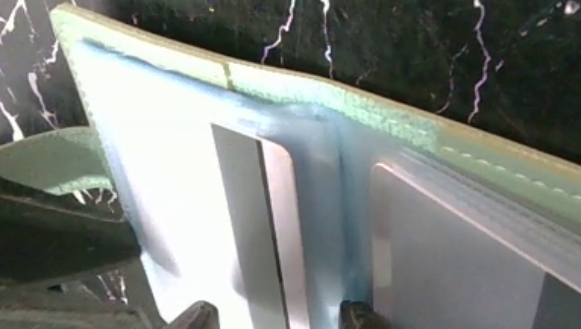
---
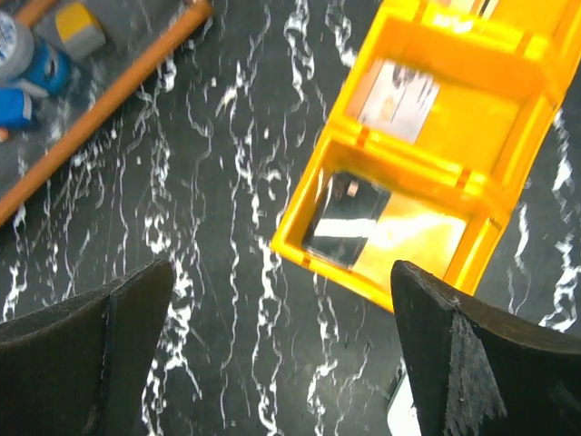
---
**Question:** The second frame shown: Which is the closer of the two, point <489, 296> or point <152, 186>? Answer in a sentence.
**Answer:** Point <489, 296> is closest.

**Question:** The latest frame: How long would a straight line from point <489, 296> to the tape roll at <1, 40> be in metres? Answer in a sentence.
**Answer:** It comes to 0.557 meters.

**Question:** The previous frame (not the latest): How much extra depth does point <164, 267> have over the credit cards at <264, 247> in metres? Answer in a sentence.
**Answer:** Point <164, 267> is farther by 0.042 meters.

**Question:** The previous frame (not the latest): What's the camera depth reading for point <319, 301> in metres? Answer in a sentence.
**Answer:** The depth is 0.143 meters.

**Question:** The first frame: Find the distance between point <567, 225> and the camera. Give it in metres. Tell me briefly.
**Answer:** Maybe 0.095 meters.

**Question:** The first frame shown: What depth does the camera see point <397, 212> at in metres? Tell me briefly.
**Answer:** Looks like 0.116 meters.

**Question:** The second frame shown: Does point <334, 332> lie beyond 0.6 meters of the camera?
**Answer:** nope

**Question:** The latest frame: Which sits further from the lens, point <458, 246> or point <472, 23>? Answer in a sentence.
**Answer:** Point <458, 246> is farther.

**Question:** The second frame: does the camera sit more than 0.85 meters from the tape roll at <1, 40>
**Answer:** nope

